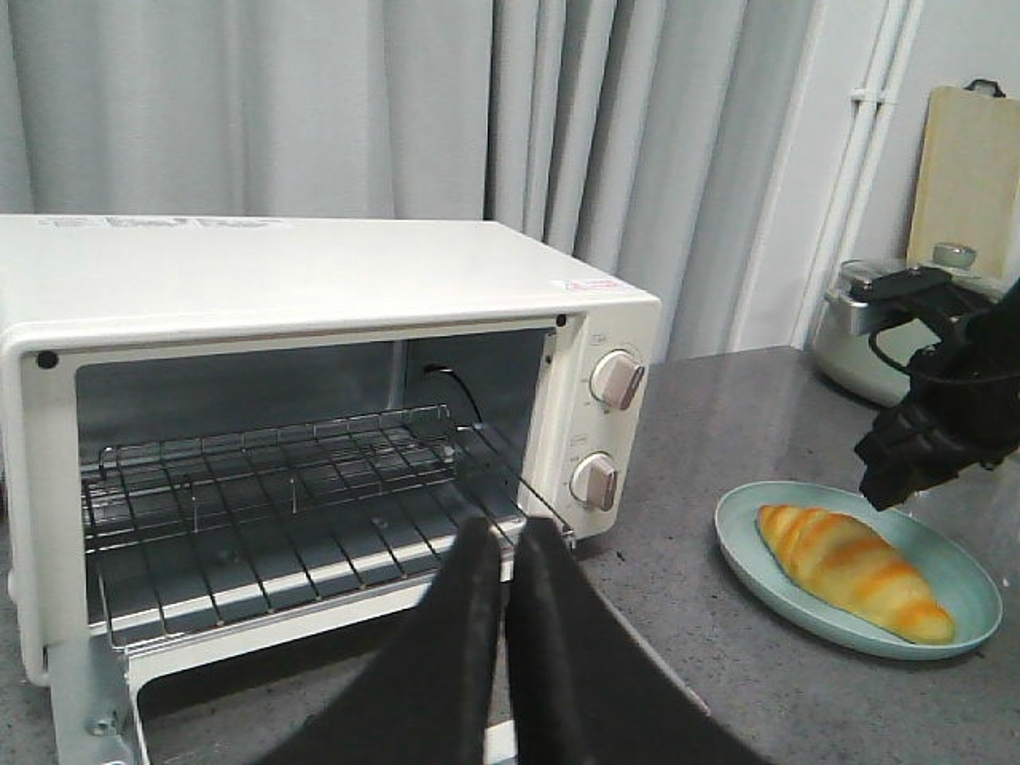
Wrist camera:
(1) What's the actual width across the bread at [826, 550]?
[A] 6 cm
[B] 3 cm
Solution: A
